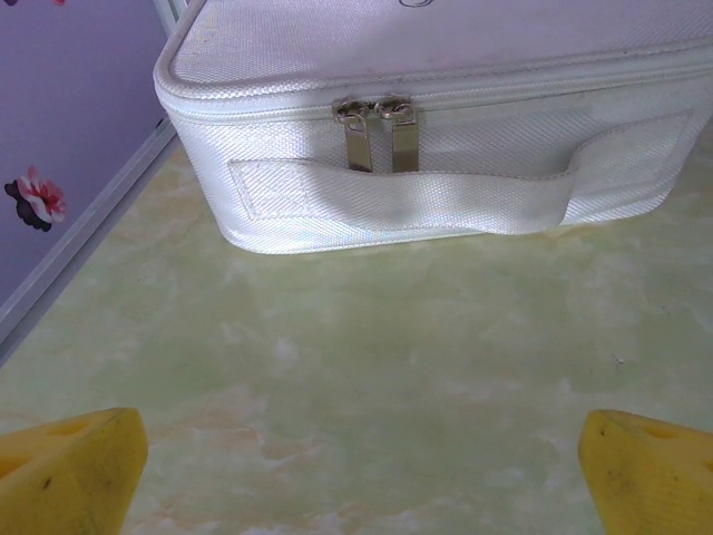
What's the sideways correction so the jaws line up with the white zipped fabric case at (447,135)? right by 32mm
What's the approach distance from the fingertips to the white zipped fabric case at (447,135)? approximately 107mm
Report the white zipped fabric case at (447,135)'s offset above or below the gripper's aim line in the gripper frame. up by 34mm
